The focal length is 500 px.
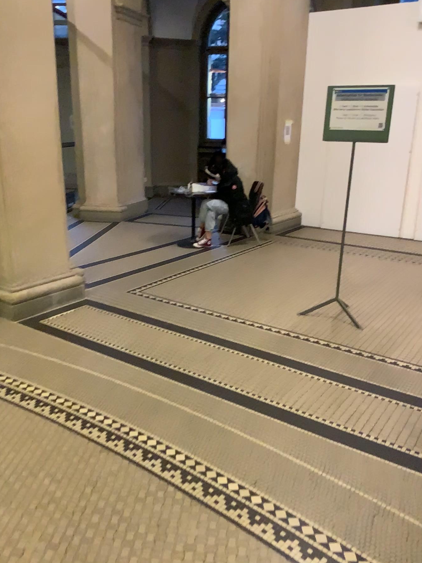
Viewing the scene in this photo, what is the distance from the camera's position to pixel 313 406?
113 inches

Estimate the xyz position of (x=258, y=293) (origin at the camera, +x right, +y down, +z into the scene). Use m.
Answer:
(0.45, 0.11, 4.73)

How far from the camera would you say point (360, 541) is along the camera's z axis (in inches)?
75.5

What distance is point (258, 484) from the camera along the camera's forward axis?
7.26ft

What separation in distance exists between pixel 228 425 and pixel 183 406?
31 cm

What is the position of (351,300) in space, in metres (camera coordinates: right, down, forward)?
(1.29, 0.17, 4.63)

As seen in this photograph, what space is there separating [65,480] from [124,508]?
0.33m

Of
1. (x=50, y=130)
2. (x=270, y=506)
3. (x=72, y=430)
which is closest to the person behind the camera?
(x=270, y=506)

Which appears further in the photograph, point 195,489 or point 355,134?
point 355,134

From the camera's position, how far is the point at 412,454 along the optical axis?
2442 millimetres

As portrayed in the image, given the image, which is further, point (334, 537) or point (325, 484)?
point (325, 484)

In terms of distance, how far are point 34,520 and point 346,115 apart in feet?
10.9

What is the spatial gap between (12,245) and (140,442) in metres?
2.23

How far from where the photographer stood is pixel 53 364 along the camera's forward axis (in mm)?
3295

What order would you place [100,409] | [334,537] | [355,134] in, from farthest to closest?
[355,134] > [100,409] > [334,537]

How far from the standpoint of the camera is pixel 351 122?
378cm

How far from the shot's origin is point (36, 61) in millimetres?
3794

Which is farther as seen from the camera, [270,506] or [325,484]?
[325,484]

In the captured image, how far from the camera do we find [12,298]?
4.10 meters

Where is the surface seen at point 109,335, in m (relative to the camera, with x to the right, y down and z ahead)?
(-0.75, 0.40, 3.74)

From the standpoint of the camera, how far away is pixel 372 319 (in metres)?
4.18

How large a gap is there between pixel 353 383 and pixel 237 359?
0.77 meters

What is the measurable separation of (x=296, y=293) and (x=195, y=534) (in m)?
3.08
